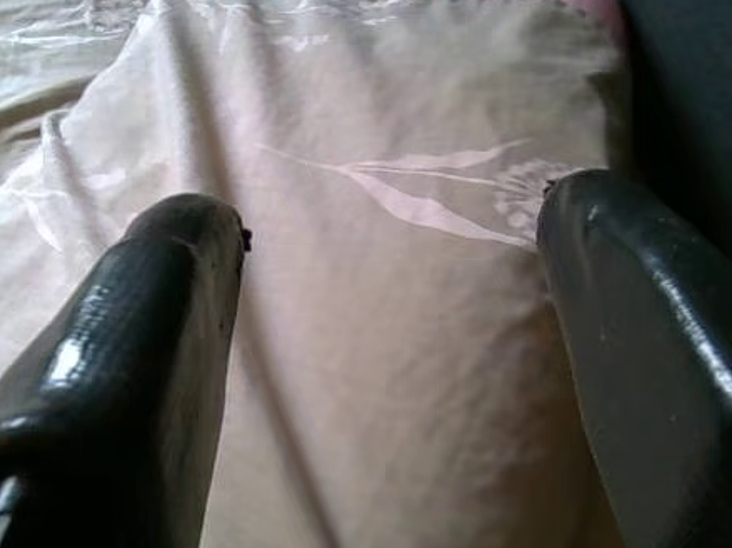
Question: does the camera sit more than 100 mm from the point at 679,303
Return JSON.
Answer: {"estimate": false}

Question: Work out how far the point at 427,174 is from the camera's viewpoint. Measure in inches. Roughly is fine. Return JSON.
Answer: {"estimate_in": 12}

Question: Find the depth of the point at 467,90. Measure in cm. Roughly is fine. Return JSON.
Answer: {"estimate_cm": 34}

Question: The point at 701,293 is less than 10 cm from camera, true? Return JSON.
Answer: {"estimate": true}

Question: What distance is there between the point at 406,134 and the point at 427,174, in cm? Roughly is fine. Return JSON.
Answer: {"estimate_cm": 3}

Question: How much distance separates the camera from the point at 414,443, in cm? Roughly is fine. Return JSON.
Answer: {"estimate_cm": 21}

